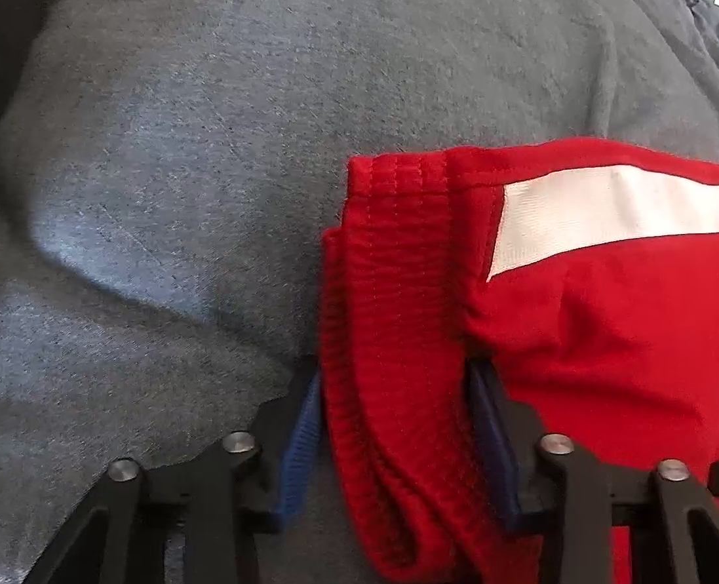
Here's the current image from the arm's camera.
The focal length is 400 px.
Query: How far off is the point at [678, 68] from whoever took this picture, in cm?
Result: Around 23.1 cm.
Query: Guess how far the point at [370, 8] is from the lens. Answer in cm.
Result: Around 13.0 cm.
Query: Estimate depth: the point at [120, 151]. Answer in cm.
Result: Around 9.1 cm.
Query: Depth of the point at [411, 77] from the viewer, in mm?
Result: Around 124 mm.
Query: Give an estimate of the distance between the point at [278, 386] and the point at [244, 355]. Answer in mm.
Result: Around 12 mm.
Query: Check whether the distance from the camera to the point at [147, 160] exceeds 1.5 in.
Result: Yes.
